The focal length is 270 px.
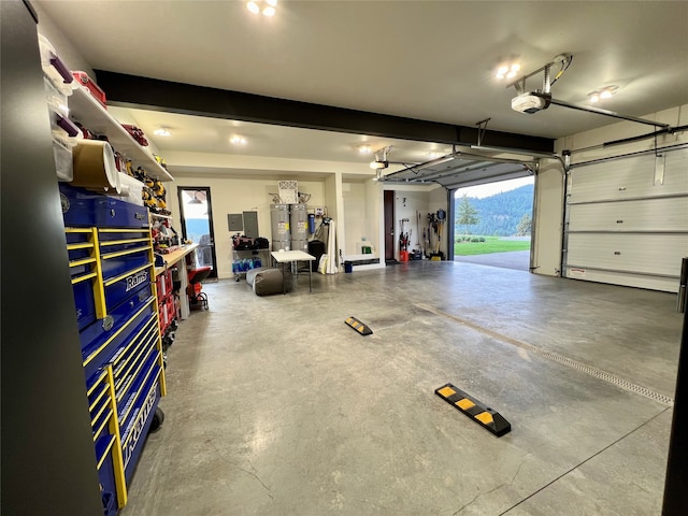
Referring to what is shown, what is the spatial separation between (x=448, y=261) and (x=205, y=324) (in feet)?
26.8

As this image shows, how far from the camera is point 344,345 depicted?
304 centimetres

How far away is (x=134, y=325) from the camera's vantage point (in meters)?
1.59

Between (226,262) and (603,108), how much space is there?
8647 mm

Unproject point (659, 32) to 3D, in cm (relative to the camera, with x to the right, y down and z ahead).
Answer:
(306, -218, 262)

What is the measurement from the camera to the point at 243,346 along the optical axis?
309 centimetres

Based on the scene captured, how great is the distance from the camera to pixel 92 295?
113 cm

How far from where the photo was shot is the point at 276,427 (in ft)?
6.04

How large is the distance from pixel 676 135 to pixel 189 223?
10215mm

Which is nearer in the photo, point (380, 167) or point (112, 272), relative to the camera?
point (112, 272)

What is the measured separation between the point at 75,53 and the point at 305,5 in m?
2.27

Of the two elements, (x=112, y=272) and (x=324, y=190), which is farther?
(x=324, y=190)

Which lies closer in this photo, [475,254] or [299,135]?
[299,135]

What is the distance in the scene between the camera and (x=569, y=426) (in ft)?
5.85

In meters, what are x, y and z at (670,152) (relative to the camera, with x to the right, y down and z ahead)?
(5.65, -1.84, 4.67)

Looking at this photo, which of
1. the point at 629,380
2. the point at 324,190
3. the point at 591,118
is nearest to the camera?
the point at 629,380

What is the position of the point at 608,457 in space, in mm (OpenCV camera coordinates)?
(1513, 1139, 1539)

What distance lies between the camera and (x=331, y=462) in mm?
1551

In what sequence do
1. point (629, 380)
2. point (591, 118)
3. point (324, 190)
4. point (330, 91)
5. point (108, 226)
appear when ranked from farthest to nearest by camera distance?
point (324, 190) → point (591, 118) → point (330, 91) → point (629, 380) → point (108, 226)

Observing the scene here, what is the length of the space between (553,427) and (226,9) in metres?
3.93

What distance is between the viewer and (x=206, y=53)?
8.92 ft

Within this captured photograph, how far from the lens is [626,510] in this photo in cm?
126

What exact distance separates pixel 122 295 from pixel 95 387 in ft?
1.78
